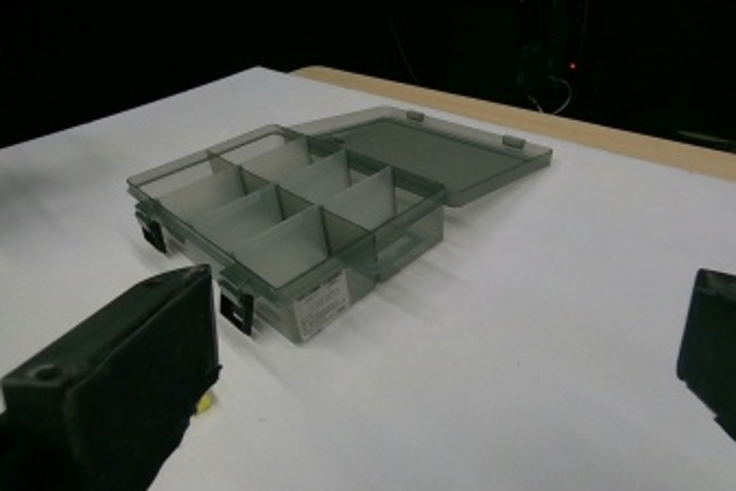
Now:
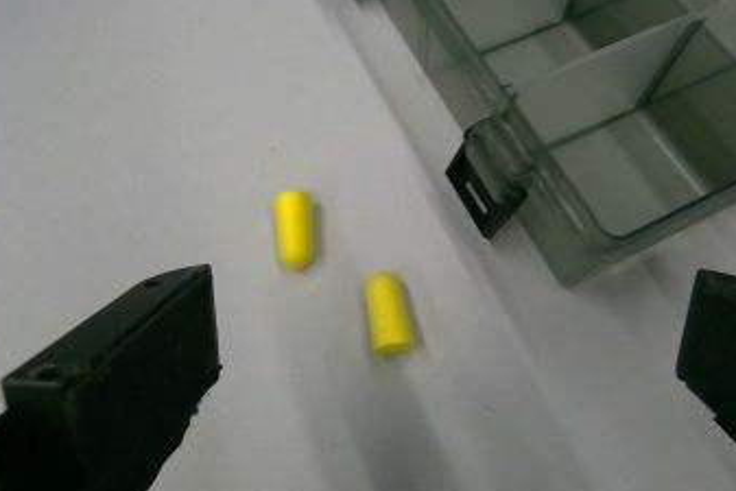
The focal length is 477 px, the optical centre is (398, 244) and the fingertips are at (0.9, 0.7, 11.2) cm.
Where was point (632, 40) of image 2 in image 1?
[289, 220]
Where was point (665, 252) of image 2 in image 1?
[354, 313]
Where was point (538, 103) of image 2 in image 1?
[254, 259]
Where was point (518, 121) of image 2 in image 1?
[240, 267]
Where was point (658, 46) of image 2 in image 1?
[311, 222]
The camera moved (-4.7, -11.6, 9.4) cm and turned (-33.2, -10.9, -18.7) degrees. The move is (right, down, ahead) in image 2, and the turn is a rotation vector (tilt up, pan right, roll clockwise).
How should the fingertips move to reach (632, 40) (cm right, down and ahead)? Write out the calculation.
Match in image 1: (289, 220)
Lens distortion: small
Corrected for the turn = (289, 220) rotated by (33.2, 10.9, 18.7) degrees = (437, -123)
Parallax in x = 437 − 632 = -195 px
Pixels from centre = 437 − 398 = 39 px
Depth = (focal length × move right − pixels from centre × move ahead) / parallax = (477 × (-4.7) − 39 × 9.4) / (-195) = (-2241.9 − 366.6) / (-195) = -2608.5 / (-195) = 13.4 cm
Right of the camera = (x − centre x) × depth / focal length = (632 − 398) × 13.4 / 477 = 6.6 cm
Down from the camera = (y − centre y) × depth / focal length = (40 − 244) × 13.4 / 477 = -5.7 cm
From the fingertips = (right, down, depth) − fingertips = (6.6, -5.7, 13.4) − (0.9, 0.7, 11.2) = (5.7, -6.4, 2.2) cm
Would the fingertips close on that exact spot? no
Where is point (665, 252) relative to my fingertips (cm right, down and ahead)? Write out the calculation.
Match in image 1: (354, 313)
Lens distortion: small
Corrected for the turn = (354, 313) rotated by (33.2, 10.9, 18.7) degrees = (474, 22)
Parallax in y = 22 − 252 = -230 px
Pixels from centre = 22 − 244 = -222 px
Depth = (focal length × move down − pixels from centre × move ahead) / parallax = (477 × (-11.6) − (-222) × 9.4) / (-230) = (-5533.2 − (-2086.8)) / (-230) = -3446.4 / (-230) = 15.0 cm
Right of the camera = (x − centre x) × depth / focal length = (665 − 398) × 15.0 / 477 = 8.4 cm
Down from the camera = (y − centre y) × depth / focal length = (252 − 244) × 15.0 / 477 = 0.3 cm
From the fingertips = (right, down, depth) − fingertips = (8.4, 0.3, 15.0) − (0.9, 0.7, 11.2) = (7.5, -0.4, 3.8) cm
Would the fingertips close on that exact spot? no
